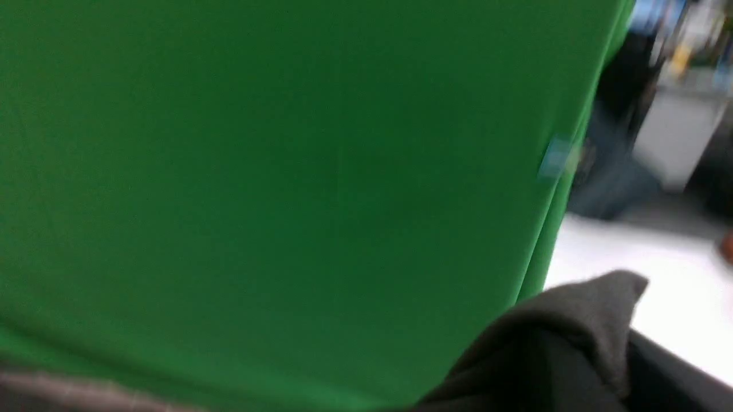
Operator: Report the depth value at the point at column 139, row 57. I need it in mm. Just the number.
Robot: 466
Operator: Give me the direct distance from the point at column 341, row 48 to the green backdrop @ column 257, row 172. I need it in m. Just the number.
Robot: 0.152
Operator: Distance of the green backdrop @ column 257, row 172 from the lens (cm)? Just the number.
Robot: 52.1
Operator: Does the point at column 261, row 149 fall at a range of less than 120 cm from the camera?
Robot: Yes
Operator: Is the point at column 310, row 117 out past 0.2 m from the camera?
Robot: Yes
